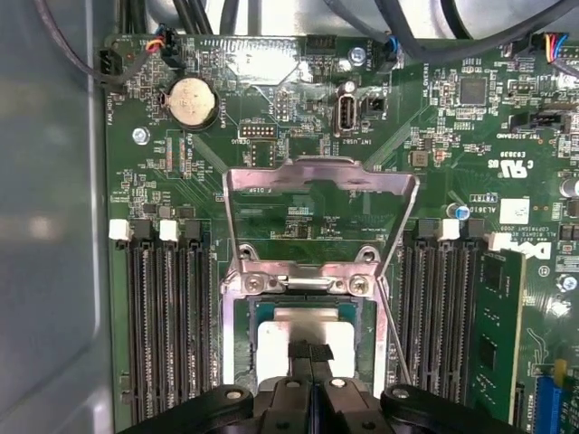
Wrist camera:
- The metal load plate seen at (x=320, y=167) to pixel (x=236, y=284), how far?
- 3.1 in
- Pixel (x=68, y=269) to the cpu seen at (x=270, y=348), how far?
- 3.5 in
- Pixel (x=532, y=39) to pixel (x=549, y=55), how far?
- 0.5 in
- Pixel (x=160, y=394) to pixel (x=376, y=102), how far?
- 6.6 in
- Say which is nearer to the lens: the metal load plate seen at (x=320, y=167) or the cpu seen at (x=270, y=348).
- the metal load plate
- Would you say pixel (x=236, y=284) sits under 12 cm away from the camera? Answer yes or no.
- no
